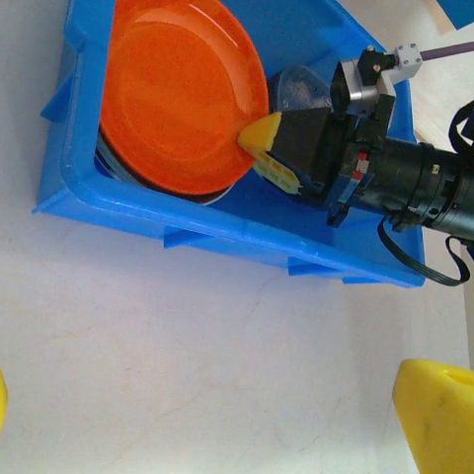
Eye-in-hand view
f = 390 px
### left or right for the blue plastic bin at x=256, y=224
right

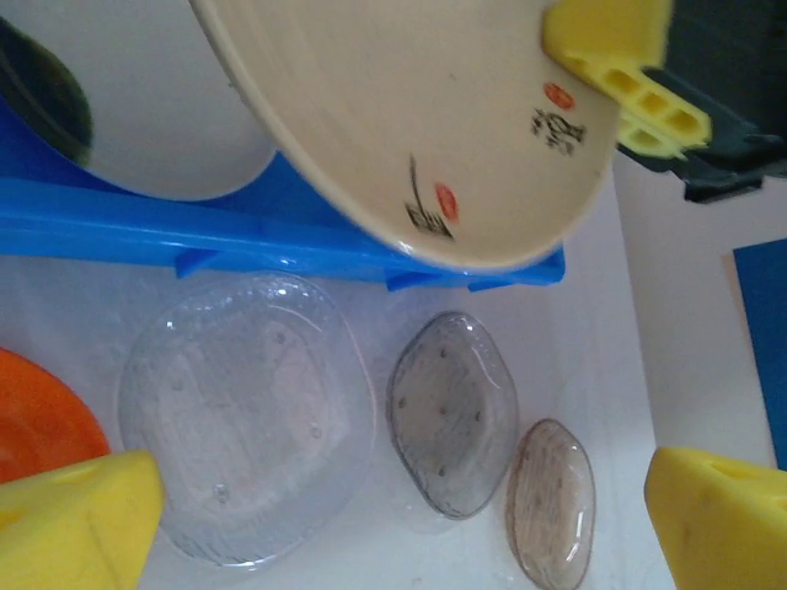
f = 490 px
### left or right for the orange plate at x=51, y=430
left

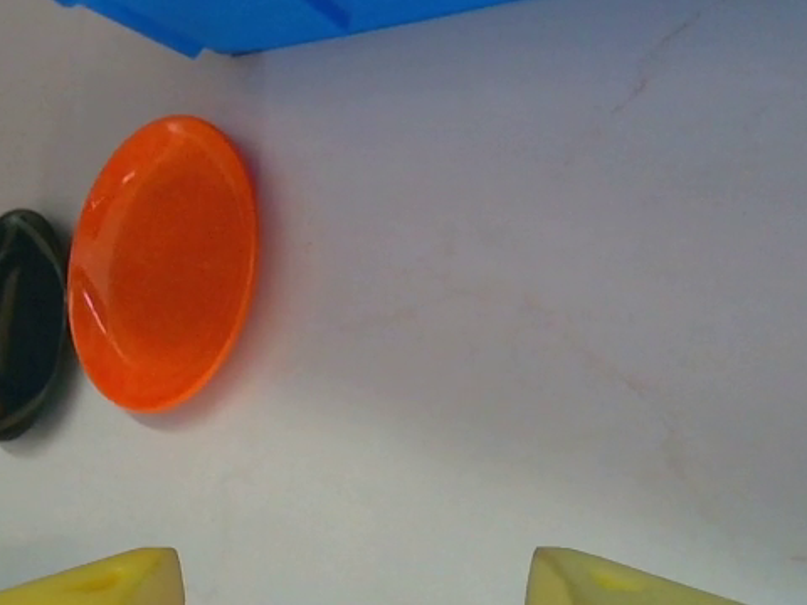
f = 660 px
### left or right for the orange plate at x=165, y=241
left

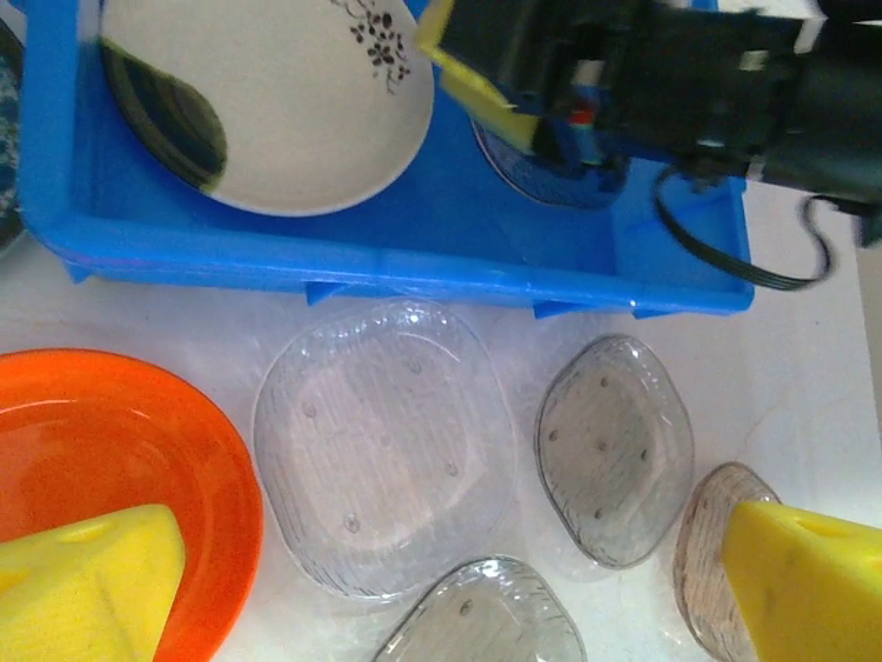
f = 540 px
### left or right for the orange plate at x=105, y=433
left

